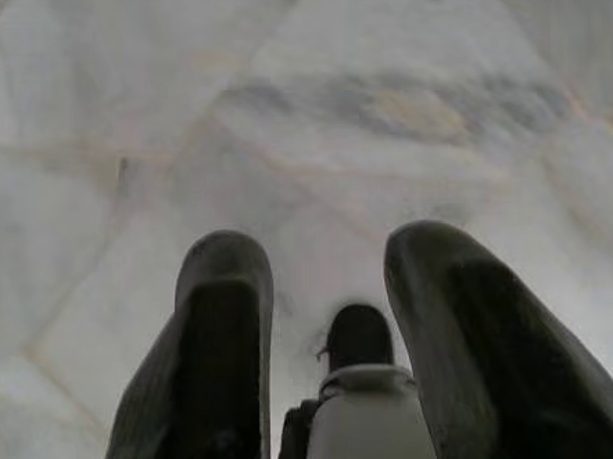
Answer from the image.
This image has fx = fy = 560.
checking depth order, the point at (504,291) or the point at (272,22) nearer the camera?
point at (504,291)
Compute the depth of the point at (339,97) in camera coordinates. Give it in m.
0.644
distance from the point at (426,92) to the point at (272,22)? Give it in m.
0.199
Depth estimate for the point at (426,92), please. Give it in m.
0.632
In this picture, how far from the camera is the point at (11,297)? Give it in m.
0.682
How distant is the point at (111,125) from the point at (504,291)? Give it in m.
0.679
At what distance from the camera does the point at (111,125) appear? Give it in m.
0.680
